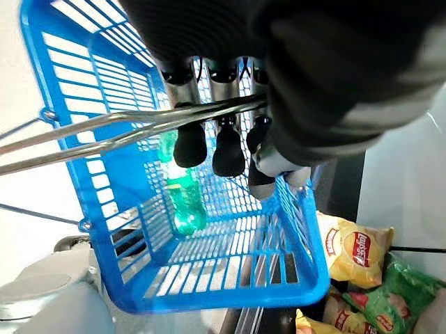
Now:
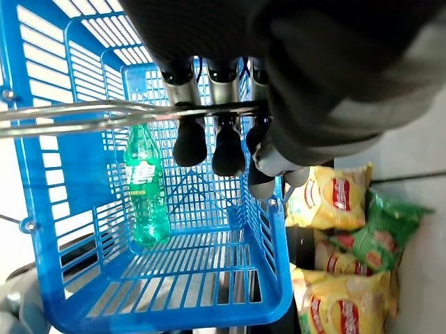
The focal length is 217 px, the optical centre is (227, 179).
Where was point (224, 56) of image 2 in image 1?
on the gripper
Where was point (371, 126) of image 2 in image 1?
on the gripper
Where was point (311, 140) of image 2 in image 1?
on the gripper
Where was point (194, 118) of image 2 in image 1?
moved
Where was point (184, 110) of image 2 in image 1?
moved
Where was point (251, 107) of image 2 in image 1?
moved
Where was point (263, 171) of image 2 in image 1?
on the gripper
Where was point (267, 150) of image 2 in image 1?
on the gripper
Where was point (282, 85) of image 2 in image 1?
on the gripper
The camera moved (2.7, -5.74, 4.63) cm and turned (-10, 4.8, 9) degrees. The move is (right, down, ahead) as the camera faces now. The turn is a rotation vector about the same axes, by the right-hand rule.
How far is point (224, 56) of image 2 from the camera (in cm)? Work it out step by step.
Same point in image 1: it moves with the camera, so can't triangulate
Depth: about 7.8 cm
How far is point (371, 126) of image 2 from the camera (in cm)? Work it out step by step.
Same point in image 1: it moves with the camera, so can't triangulate
Depth: about 6.0 cm
